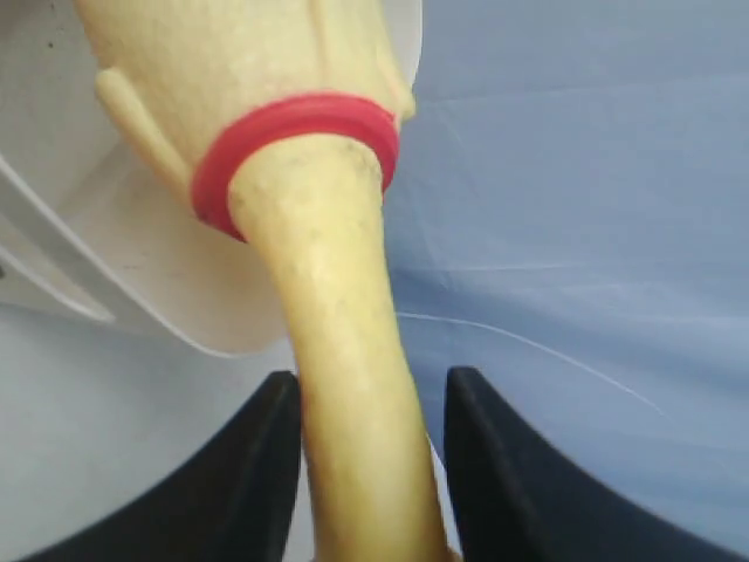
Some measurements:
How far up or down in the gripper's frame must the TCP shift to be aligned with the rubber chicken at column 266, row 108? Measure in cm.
Go 5.9 centimetres up.
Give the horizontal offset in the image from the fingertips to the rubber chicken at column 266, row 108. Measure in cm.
Just about 2.1 centimetres left.
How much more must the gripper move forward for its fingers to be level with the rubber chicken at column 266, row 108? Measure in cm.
About 1.6 centimetres.
